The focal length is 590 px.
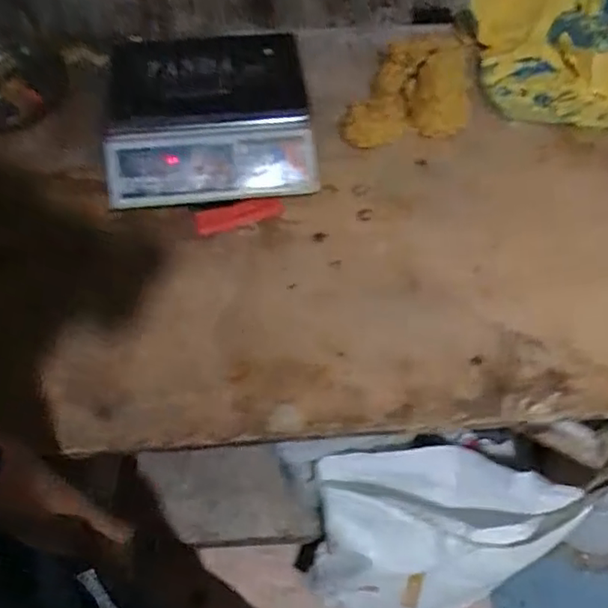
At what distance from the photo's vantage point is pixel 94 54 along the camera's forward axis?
1100mm

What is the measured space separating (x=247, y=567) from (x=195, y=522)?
251 mm

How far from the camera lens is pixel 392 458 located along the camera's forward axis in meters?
1.10

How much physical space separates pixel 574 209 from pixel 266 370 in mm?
607

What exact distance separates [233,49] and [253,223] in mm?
319

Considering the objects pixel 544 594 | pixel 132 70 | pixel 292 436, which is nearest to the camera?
pixel 292 436

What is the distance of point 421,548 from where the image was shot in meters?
1.01

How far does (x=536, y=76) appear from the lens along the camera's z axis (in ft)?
4.04

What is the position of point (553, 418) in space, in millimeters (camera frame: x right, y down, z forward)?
(319, 147, 759)

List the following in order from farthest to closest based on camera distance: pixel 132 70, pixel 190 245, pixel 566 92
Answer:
pixel 566 92, pixel 132 70, pixel 190 245

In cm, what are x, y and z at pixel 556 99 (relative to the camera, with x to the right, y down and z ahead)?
(50.7, -41.1, 119.1)

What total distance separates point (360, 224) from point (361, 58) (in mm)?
507

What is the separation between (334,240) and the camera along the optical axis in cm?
93.5

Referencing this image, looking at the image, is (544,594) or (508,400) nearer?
(508,400)

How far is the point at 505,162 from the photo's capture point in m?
1.09

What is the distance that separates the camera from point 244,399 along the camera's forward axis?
76.8 cm

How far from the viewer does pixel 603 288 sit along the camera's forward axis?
3.119ft

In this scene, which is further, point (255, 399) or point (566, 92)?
point (566, 92)

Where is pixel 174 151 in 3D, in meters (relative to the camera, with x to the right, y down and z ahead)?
(-0.206, -0.242, 0.941)

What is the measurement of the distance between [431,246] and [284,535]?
27.03 inches

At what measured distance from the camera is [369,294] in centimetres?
90.8

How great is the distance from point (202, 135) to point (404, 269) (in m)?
0.38
